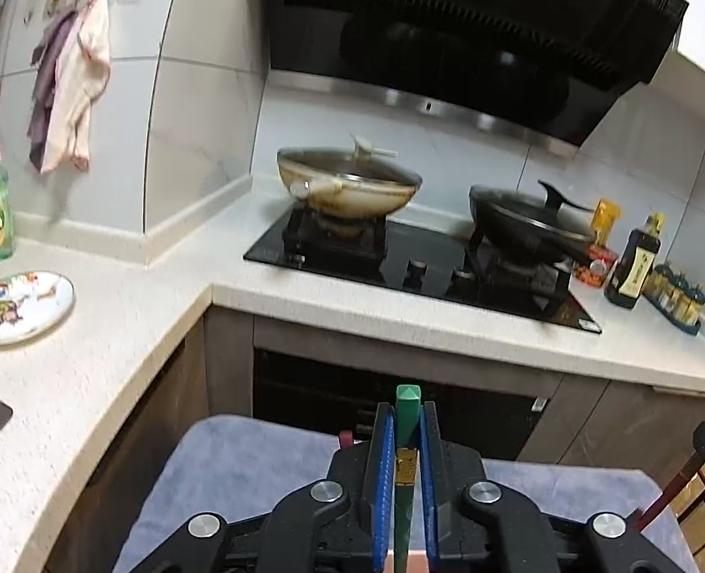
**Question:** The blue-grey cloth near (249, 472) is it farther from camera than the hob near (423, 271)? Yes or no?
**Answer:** No

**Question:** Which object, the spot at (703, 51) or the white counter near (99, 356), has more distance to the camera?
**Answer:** The spot at (703, 51)

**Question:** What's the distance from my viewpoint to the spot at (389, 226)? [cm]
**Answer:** 107.5 centimeters

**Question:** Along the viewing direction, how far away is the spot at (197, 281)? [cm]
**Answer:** 64.6 centimeters

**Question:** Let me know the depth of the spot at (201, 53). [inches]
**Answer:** 25.0 inches

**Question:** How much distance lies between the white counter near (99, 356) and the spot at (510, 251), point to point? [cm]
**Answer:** 81.3 centimeters

